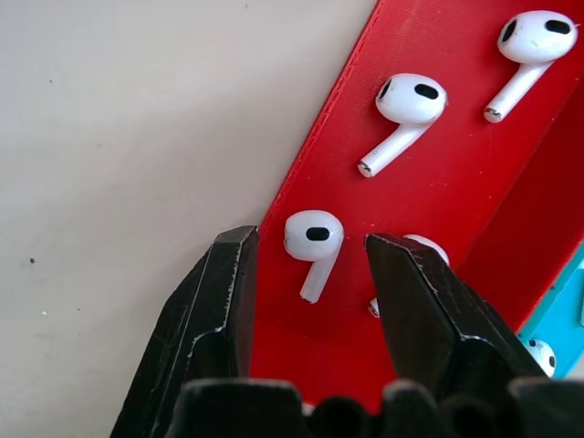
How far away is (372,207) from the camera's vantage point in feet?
0.380

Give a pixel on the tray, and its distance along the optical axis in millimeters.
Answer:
[429,192], 118 millimeters

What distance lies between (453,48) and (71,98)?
10.9 cm

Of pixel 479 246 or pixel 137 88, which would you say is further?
pixel 479 246

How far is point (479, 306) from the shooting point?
6.8cm

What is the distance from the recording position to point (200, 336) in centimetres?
6.1

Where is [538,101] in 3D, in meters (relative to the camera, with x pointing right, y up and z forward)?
(0.080, 0.037, 0.115)

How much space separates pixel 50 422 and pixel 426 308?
12.6cm

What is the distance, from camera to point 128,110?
9.9cm

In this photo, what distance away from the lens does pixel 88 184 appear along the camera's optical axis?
0.102 metres

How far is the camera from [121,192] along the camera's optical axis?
0.341ft

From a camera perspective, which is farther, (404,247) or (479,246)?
(479,246)

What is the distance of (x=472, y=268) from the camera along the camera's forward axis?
12.3 centimetres

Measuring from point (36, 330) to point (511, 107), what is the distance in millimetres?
160

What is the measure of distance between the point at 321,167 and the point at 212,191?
3.4 cm

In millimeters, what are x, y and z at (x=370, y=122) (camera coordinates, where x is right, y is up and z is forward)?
(25, 29, 109)

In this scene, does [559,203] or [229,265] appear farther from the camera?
[559,203]

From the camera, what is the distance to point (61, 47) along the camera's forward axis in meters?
0.093
